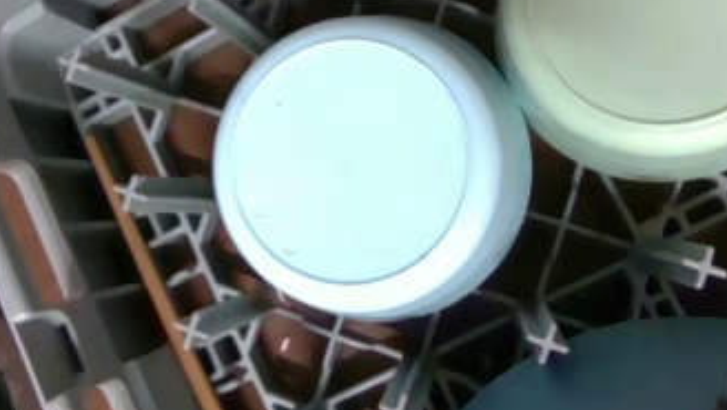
camera distance: the surface at (9, 198) less than the surface at (306, 182)?
A: No
B: Yes
A
What's the range from the camera to the surface at (515, 87)?
A: 11 centimetres
B: 24 centimetres
B
What's the camera's distance to the surface at (393, 41)?
A: 13 centimetres
B: 75 centimetres
C: 42 centimetres
D: 23 centimetres
D
